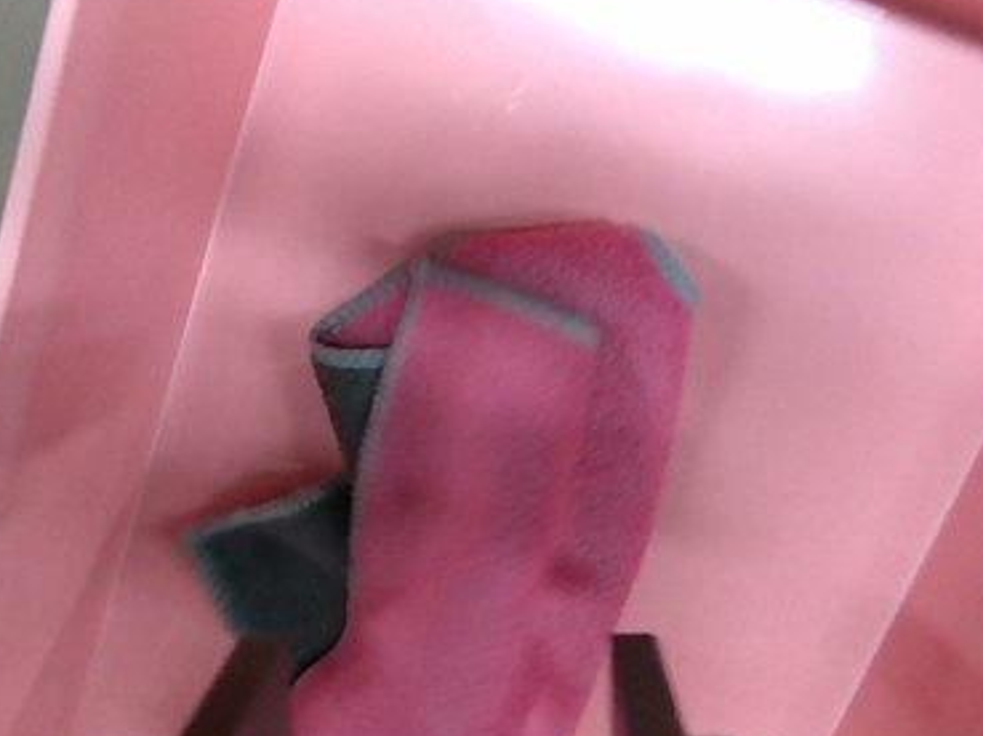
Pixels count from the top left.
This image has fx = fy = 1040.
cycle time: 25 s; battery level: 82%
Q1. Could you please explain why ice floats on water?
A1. Ice floats because it is less dense than liquid water.

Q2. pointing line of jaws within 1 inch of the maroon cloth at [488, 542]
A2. Yep

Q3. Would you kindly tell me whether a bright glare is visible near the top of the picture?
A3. Yes, there is.

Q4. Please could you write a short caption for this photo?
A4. Folded cloth between gripper fingers

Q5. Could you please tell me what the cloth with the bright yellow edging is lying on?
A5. The cloth's edging is actually grey rather than bright yellow, and it is lying on a smooth pink surface.

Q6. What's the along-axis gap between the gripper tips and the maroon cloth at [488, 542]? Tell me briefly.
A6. The maroon cloth at [488, 542]: 4.0 inches.

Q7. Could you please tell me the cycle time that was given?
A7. 25 s

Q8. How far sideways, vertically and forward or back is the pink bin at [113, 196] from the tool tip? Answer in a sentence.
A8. Move the gripper 2.8 inches to the left, 3.0 inches up and 2.2 inches forward.

